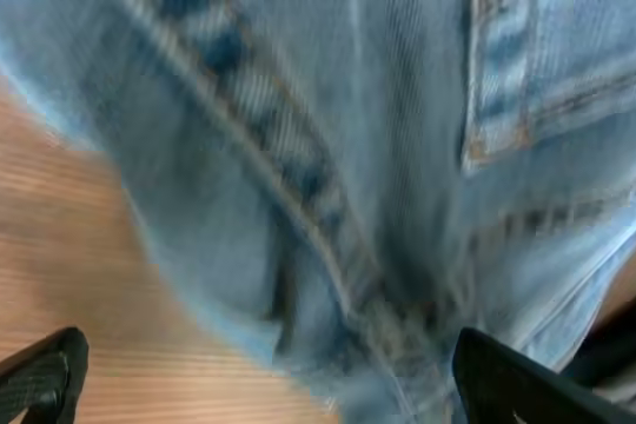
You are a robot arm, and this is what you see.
Is the gripper currently to the right of the denim at column 378, row 152, so that it must move left?
Answer: no
In the wrist camera image, does the gripper need to move up or down to point straight at the denim at column 378, row 152?
Answer: up
